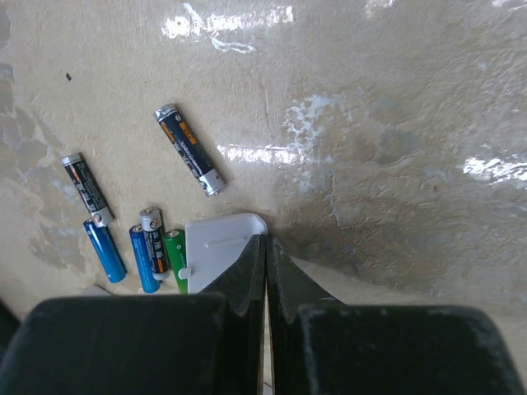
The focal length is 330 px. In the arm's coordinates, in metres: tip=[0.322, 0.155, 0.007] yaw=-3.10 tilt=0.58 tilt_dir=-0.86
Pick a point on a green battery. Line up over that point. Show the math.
Green battery: at (174, 238)
Where the gripper would land: (268, 239)
Error right in the picture ~ -0.048 m
Error up in the picture ~ -0.006 m
Picture right, in the arm's axes = (cos(yaw), sin(yaw)) = (cos(-3.10), sin(-3.10)) = (-0.999, -0.042)
Picture up, in the arm's axes = (-sin(yaw), cos(yaw)) = (0.042, -0.999)
Move = error right * picture right + error up * picture up = -0.048 * (-0.999, -0.042) + (-0.006) * (0.042, -0.999) = (0.048, 0.008) m
New position = tip + move = (0.322, 0.155) + (0.048, 0.008) = (0.370, 0.163) m
Distance to move = sqrt(0.048**2 + 0.008**2) = 0.049 m
Lined up already (within 0.02 m)? 0.049 >= 0.02, so no
